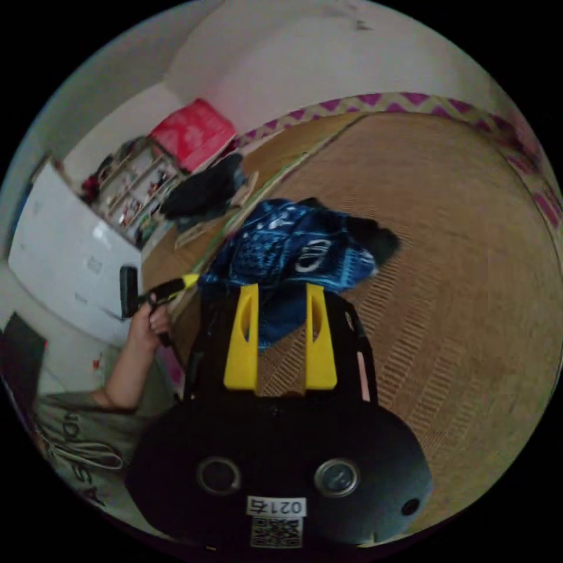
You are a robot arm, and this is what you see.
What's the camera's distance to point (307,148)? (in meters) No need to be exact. 0.69
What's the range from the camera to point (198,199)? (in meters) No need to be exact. 0.54
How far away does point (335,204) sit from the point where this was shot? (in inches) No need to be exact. 15
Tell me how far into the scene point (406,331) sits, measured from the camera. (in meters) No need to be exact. 0.18
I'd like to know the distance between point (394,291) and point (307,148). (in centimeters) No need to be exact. 87
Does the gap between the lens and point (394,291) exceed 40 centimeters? no
